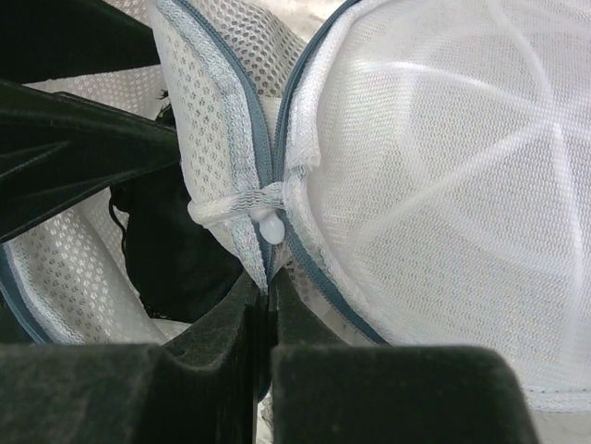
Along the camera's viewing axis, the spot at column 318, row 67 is 0.122 meters out.
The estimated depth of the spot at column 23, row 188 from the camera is 0.128 meters.
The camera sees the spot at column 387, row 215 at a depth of 0.118 meters.
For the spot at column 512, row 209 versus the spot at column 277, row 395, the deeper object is the spot at column 512, row 209.
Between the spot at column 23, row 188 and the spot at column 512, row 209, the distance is 0.152 meters.
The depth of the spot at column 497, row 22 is 0.130 meters.
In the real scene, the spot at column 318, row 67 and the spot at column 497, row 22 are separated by 0.061 meters, point to point.
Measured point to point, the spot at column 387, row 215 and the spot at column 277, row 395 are 0.093 meters apart.
